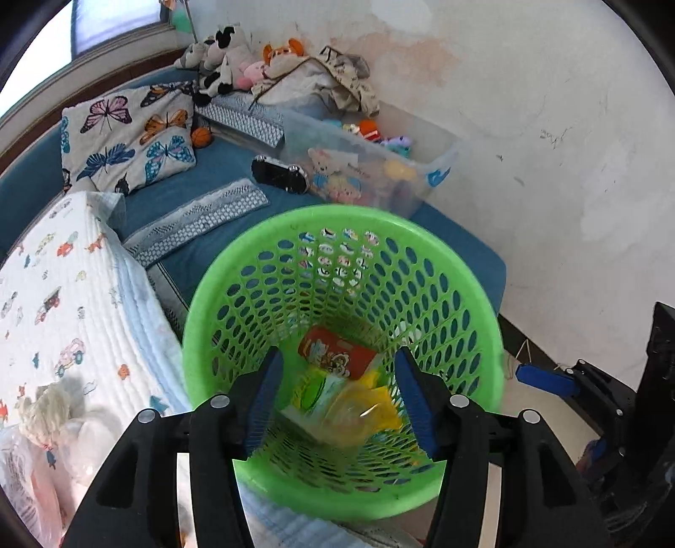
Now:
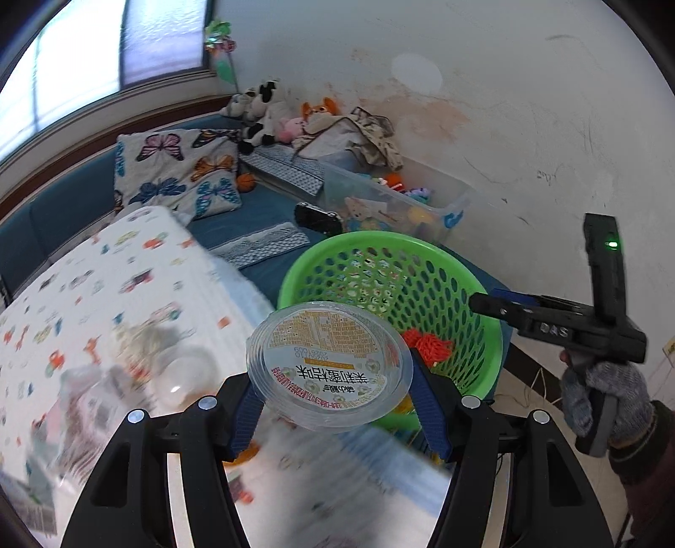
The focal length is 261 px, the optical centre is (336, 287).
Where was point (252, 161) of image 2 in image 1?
[209, 113]
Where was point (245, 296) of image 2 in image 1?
[147, 327]
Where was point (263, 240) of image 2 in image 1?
[216, 202]
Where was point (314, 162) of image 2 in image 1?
[275, 110]
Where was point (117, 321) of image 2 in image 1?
[35, 365]
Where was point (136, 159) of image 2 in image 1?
[80, 131]
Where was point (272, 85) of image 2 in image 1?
[231, 30]
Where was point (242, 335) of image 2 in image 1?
[144, 392]
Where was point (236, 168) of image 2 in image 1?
[190, 123]
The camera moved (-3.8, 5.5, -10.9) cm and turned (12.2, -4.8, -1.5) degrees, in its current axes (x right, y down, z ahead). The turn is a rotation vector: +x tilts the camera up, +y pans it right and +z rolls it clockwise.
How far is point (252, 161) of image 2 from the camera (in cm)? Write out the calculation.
Match in image 1: (209, 113)
Lens distortion: too large to triangulate
Estimated depth ≈ 106.9 cm
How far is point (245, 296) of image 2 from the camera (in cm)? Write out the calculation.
Match in image 1: (147, 327)
Lens distortion: too large to triangulate
Estimated depth ≈ 27.9 cm
